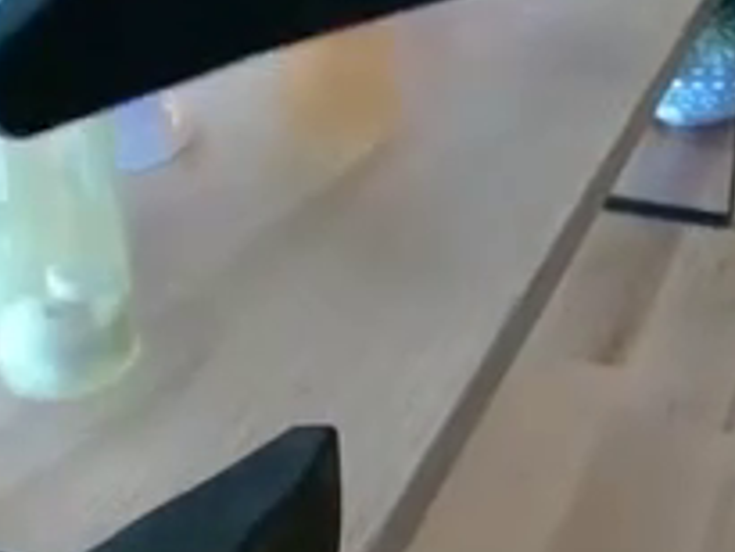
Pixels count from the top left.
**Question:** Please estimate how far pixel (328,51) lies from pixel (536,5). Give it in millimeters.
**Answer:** Just about 69 mm.

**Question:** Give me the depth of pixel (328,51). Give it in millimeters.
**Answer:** Looks like 337 mm.

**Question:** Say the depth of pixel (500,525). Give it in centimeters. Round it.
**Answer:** 37 cm from the camera.

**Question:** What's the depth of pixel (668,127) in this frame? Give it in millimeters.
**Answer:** About 595 mm from the camera.

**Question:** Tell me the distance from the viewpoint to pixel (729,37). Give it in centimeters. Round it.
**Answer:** 53 cm, roughly.

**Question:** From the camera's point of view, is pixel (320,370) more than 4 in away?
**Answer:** Yes.

